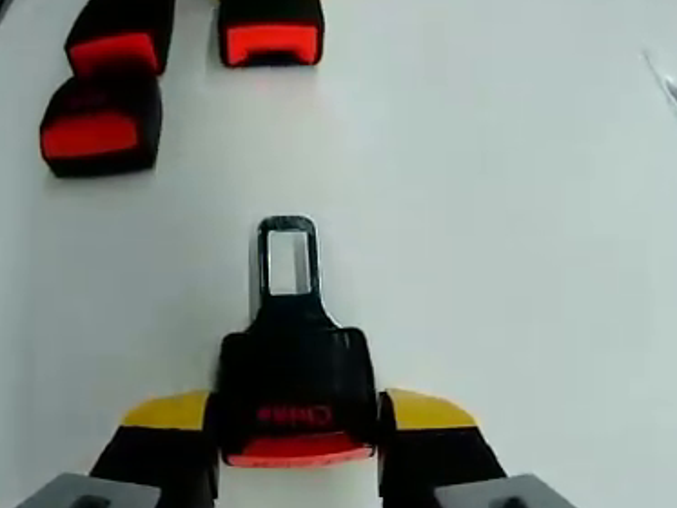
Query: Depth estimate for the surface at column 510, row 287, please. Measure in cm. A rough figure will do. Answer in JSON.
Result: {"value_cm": 16}
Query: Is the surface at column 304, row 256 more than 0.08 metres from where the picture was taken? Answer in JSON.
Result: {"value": true}
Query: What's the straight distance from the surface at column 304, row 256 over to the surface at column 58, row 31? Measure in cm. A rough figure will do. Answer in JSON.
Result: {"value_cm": 21}
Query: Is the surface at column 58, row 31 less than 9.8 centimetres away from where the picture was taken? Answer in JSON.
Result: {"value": false}
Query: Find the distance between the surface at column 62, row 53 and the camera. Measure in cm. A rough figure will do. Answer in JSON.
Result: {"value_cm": 16}
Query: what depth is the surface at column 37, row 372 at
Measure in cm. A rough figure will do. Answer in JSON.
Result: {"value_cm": 11}
